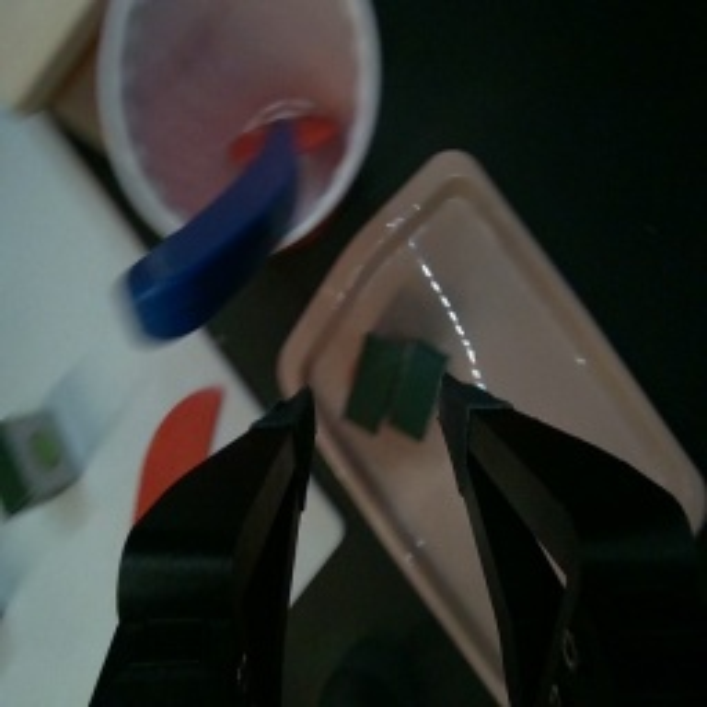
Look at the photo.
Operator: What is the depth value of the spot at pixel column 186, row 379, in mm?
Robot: Looks like 259 millimetres.
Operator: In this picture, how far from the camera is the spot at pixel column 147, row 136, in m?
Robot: About 0.172 metres from the camera.
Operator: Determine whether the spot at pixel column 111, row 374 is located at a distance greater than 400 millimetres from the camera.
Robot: no
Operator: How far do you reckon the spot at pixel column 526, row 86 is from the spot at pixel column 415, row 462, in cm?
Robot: Around 17.5 centimetres.
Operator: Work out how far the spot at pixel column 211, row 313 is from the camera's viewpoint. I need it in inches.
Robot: Maybe 4.9 inches.
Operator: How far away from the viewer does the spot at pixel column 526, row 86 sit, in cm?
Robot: About 24.8 centimetres.
